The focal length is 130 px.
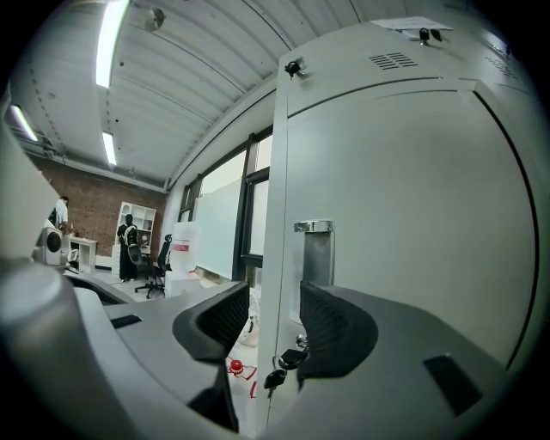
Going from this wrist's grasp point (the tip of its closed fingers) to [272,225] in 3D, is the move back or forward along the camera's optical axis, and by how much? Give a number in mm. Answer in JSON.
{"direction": "forward", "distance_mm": 54}

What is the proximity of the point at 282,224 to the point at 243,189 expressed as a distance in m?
1.27

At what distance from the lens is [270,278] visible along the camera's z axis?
147mm

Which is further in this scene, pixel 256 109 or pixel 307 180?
pixel 256 109

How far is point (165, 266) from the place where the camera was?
2109mm

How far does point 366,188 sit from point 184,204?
375.1 cm

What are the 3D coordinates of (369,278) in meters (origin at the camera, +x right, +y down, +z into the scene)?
(0.080, 0.051, 0.087)

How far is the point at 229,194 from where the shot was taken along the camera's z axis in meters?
1.68

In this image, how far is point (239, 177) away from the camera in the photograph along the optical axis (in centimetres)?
168.4

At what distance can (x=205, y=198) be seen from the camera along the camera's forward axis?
218.0cm

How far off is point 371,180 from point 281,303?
15.8 cm

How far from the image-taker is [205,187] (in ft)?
7.86

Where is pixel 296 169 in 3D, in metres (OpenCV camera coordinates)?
(0.030, -0.059, 0.156)

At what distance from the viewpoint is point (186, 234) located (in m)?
1.09

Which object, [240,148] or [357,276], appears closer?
[357,276]

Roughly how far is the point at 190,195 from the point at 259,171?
8.192ft

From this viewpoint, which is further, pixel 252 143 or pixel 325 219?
pixel 252 143

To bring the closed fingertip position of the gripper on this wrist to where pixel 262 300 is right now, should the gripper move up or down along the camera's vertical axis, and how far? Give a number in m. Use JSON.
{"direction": "down", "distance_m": 0.052}

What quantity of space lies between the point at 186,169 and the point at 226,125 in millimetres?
1571

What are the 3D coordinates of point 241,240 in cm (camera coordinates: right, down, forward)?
(-31.1, 22.6, 122.7)

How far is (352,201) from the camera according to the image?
0.11 metres

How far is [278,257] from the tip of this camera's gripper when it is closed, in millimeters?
42

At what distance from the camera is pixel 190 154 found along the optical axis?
210.2 cm

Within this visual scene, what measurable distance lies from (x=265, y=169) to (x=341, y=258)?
1.25 metres

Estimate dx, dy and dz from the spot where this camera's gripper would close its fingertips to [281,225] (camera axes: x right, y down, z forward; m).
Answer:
(0.017, -0.043, 0.046)

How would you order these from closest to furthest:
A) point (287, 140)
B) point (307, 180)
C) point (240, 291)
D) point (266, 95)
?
point (240, 291) → point (307, 180) → point (287, 140) → point (266, 95)

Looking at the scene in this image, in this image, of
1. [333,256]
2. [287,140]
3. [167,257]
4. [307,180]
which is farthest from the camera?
[167,257]
